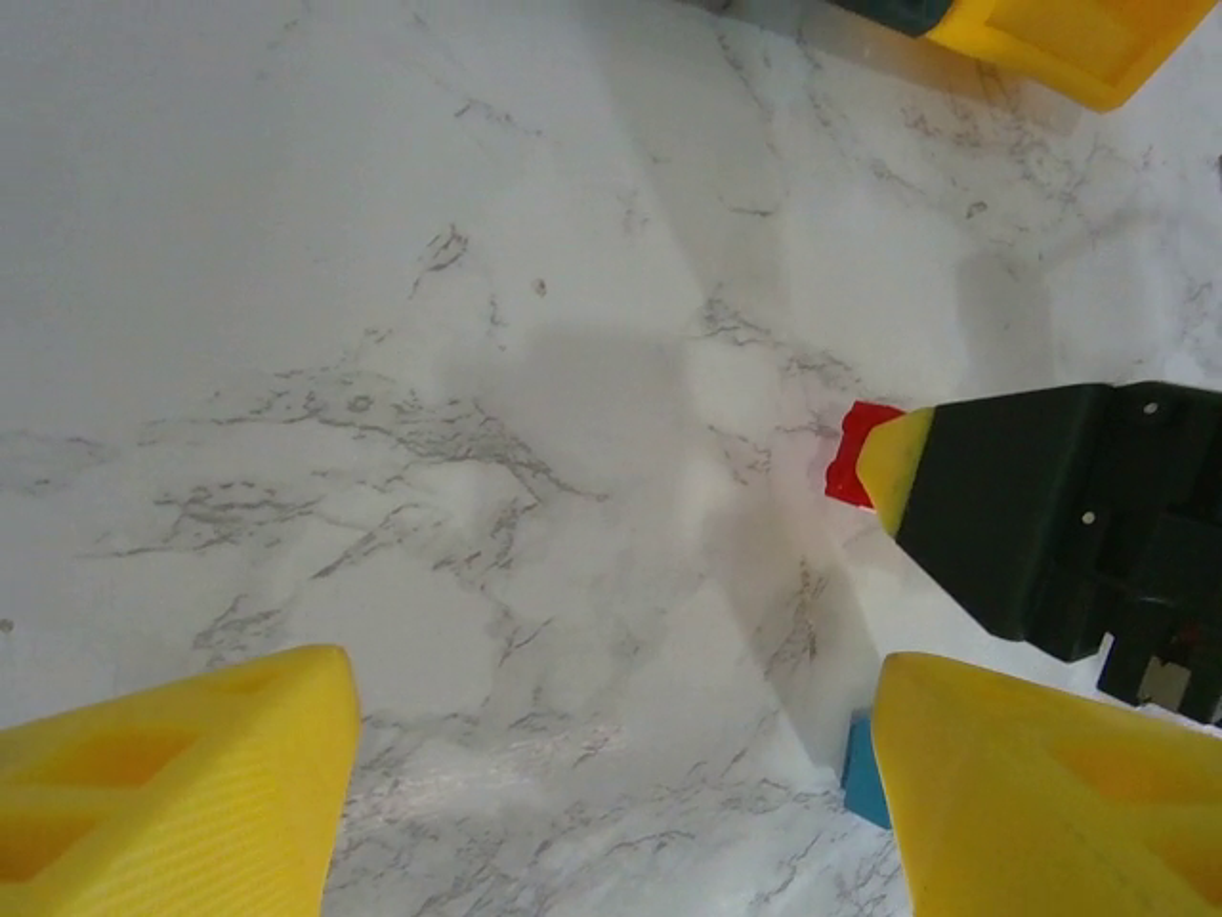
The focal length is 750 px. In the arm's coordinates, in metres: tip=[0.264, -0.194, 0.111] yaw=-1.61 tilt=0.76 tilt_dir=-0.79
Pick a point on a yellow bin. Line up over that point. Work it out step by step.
Yellow bin: pixel (1093, 48)
Where the gripper would land: (389, 581)
Offset right in the picture ≈ 0.242 m
Offset up in the picture ≈ 0.183 m
Picture right, in the arm's axes = (cos(yaw), sin(yaw)) = (cos(-1.61), sin(-1.61)) = (-0.039, -0.999)
Picture up, in the arm's axes = (-sin(yaw), cos(yaw)) = (0.999, -0.039)
Move = offset right × picture right + offset up × picture up = 0.242 × (-0.039, -0.999) + 0.183 × (0.999, -0.039) = (0.173, -0.249) m
New position = tip + move = (0.264, -0.194) + (0.173, -0.249) = (0.437, -0.443) m
Distance to move = √(0.173² + (-0.249)²) = 0.303 m
Lined up before moving (within 0.02 m)? 0.303 ≥ 0.02, so no
